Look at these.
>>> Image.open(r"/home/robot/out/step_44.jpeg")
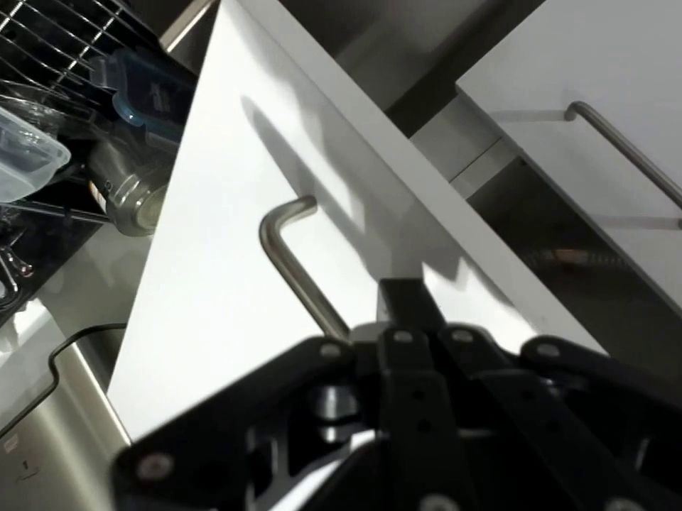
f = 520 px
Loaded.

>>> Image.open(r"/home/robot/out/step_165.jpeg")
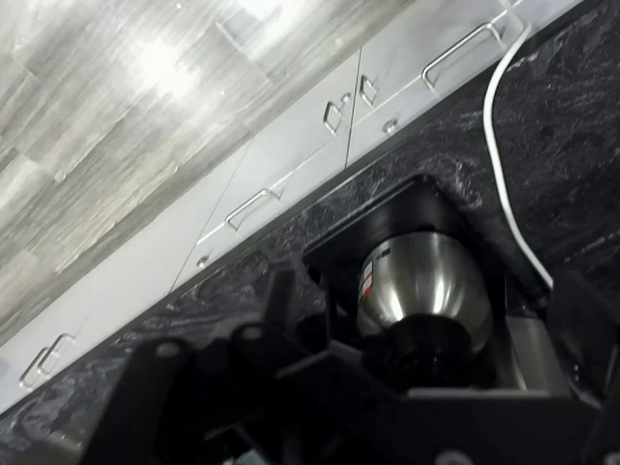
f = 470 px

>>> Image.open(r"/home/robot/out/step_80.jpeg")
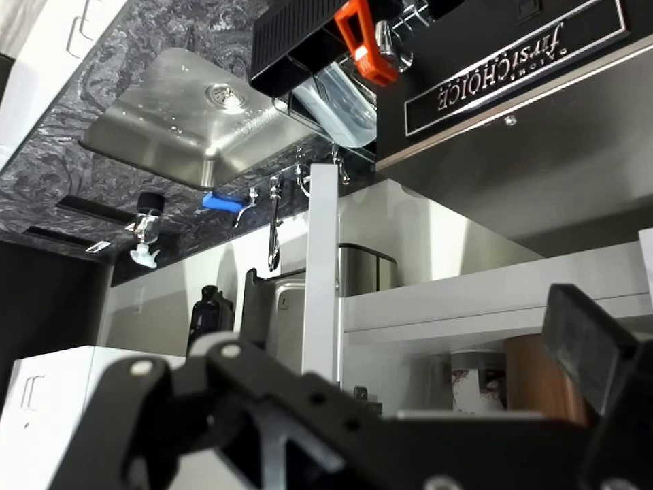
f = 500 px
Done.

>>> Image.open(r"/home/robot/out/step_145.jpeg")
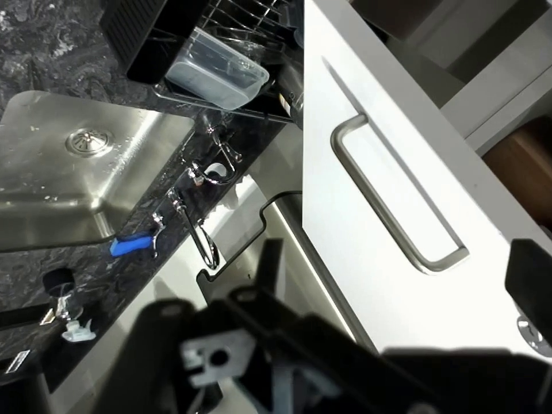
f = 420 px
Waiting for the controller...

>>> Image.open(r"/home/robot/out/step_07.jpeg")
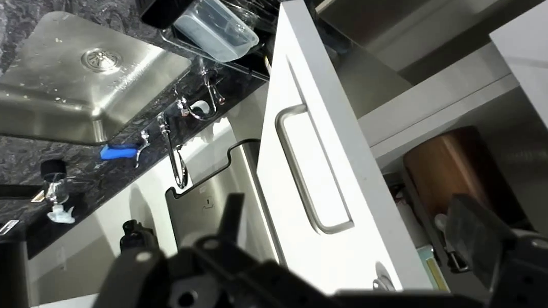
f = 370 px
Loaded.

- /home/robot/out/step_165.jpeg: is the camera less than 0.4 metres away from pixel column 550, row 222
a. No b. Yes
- a.
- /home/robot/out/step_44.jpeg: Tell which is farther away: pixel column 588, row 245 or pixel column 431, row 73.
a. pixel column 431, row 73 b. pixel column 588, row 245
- b.
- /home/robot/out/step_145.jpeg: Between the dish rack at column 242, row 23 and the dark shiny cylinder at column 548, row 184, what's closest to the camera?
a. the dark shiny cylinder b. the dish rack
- a.
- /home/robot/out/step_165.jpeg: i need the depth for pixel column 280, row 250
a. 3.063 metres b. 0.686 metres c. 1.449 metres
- b.
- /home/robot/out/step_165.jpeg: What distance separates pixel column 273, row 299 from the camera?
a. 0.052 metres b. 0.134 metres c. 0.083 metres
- b.
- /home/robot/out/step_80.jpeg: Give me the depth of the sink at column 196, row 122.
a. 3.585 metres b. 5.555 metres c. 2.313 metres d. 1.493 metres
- d.
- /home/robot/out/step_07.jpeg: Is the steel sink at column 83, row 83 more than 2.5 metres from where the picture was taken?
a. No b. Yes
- a.
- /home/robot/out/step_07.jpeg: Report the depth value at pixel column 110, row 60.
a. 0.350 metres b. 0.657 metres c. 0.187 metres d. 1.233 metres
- d.
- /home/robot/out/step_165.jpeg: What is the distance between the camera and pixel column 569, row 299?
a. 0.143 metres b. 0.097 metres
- a.
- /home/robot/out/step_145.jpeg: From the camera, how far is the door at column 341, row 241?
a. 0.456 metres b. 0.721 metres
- a.
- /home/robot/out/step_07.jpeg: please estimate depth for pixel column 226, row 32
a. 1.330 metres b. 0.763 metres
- b.
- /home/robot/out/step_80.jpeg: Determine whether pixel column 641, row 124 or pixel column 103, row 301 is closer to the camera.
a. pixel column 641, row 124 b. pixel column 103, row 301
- a.
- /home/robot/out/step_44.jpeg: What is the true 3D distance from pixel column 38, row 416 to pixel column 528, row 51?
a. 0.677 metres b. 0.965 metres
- a.
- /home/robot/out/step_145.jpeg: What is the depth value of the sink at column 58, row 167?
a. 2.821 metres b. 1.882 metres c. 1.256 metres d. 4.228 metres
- c.
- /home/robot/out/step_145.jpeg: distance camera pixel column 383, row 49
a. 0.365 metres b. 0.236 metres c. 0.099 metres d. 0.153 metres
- b.
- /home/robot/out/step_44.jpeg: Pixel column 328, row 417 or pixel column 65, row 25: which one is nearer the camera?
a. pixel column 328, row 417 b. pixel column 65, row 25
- a.
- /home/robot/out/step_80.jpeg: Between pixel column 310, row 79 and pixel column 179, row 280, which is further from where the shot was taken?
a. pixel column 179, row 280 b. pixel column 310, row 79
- a.
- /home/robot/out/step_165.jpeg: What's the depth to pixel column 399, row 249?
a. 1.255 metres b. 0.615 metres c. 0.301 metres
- b.
